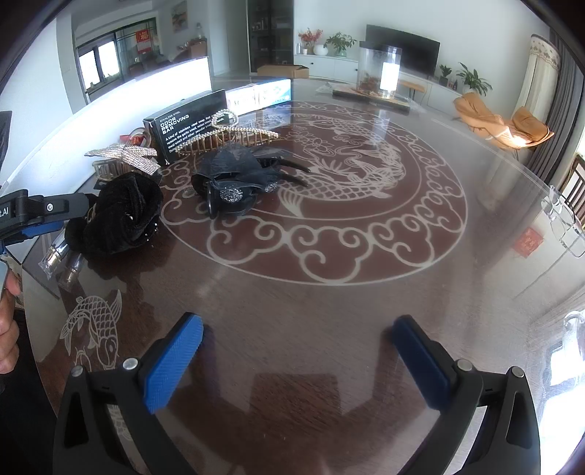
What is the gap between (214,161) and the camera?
14.0cm

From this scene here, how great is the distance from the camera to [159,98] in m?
0.270

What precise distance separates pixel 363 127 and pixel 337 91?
0.177m

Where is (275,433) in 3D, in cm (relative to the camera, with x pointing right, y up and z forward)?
(-1.0, -8.7, 8.1)

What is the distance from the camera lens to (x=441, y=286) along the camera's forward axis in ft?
0.414

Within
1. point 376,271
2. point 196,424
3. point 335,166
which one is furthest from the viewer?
point 335,166

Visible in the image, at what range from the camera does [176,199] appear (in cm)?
17.5

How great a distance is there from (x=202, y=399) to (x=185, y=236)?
0.111 metres

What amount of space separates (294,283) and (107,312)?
0.441ft

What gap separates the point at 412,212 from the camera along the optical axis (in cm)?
16.6

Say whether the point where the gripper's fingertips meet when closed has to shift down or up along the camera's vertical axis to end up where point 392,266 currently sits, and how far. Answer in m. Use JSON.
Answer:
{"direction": "up", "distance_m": 0.026}

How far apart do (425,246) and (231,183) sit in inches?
5.72

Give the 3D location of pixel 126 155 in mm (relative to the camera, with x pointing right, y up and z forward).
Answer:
(-155, 87, 149)

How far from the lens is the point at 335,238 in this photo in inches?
5.87

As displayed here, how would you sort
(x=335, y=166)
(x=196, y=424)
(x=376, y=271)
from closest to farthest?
(x=196, y=424)
(x=376, y=271)
(x=335, y=166)

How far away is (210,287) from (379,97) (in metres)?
0.441

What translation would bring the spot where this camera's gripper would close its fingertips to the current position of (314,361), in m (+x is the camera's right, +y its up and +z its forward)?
(0.008, -0.019, -0.026)

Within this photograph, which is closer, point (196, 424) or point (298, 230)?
point (196, 424)

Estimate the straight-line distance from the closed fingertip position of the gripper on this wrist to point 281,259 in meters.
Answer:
0.034

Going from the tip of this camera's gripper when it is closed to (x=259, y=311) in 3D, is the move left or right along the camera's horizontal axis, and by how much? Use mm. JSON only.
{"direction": "left", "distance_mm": 21}

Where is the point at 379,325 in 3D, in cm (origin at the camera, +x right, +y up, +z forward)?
(4.6, -4.1, 11.4)

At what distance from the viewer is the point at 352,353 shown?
0.105m

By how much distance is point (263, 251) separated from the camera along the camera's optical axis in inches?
5.61

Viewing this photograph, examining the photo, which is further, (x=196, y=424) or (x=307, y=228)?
(x=307, y=228)

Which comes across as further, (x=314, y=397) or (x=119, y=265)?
(x=119, y=265)

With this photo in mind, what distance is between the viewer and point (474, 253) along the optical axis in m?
0.142

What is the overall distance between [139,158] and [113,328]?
0.480 feet
